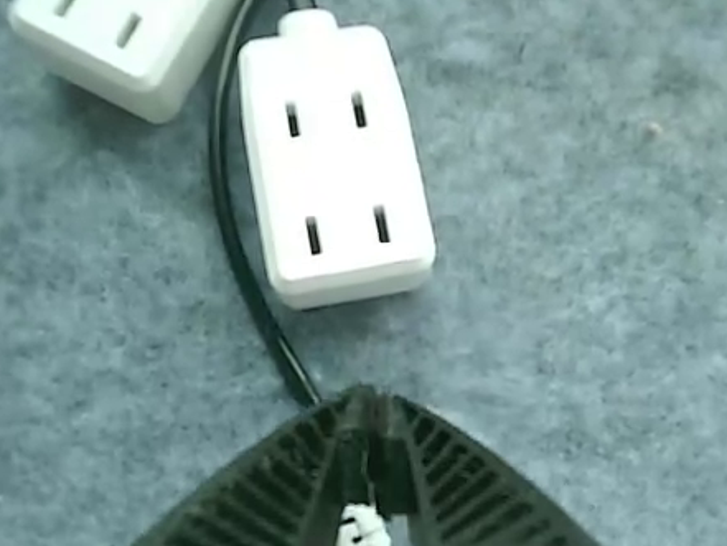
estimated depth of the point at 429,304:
14.7 centimeters
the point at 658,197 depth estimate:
15.0 centimeters
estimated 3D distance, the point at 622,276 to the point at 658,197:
1.9 centimeters
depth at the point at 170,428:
14.2 centimeters
